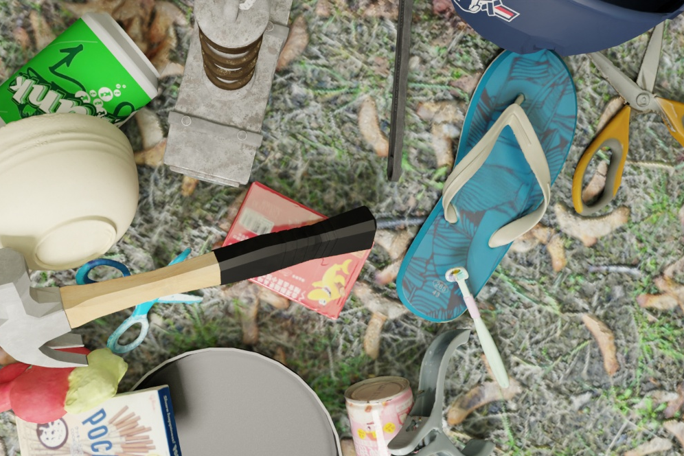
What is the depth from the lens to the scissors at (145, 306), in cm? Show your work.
Edge pixels: (106, 344), (202, 299)
Actual size parallel to the image plane: about 9.7 cm
Size in pixels = sqrt((202 - 106)^2 + (344 - 299)^2) = 106 px
Focal length: about 630 px
Depth = focal length * actual size / size in pixels = 630 * 9.7 / 106 = 57.7 cm
